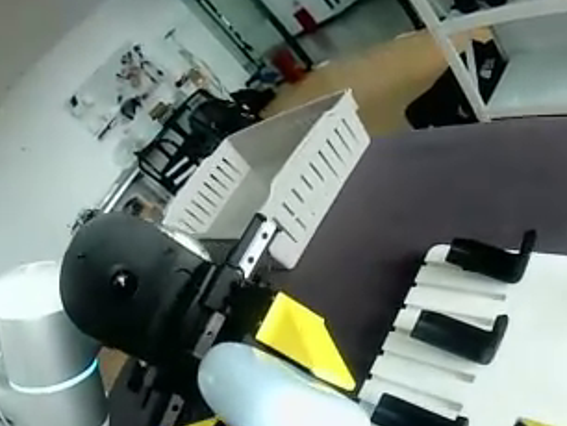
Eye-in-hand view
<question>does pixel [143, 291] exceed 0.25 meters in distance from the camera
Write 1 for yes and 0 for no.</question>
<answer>0</answer>
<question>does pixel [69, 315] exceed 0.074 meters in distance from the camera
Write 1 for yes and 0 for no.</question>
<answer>1</answer>
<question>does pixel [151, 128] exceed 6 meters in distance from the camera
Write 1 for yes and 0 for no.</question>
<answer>0</answer>
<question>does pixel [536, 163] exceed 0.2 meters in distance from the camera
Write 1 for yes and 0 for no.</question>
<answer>1</answer>
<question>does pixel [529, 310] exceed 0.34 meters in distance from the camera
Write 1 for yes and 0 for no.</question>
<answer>0</answer>
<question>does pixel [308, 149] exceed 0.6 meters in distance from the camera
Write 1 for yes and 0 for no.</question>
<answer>0</answer>
